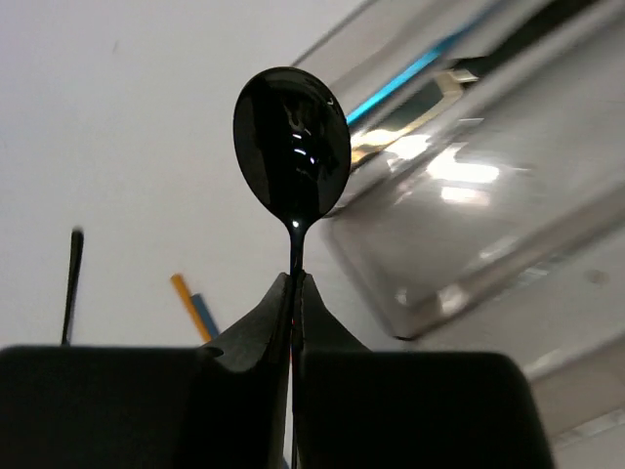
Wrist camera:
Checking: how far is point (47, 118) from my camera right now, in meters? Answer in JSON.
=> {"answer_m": 0.31}
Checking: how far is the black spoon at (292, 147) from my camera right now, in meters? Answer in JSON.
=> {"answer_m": 0.12}
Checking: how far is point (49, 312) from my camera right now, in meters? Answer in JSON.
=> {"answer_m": 0.34}
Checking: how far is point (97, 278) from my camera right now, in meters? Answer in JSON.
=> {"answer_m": 0.32}
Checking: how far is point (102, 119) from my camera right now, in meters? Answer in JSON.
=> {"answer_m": 0.30}
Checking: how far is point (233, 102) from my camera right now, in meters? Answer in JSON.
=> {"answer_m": 0.27}
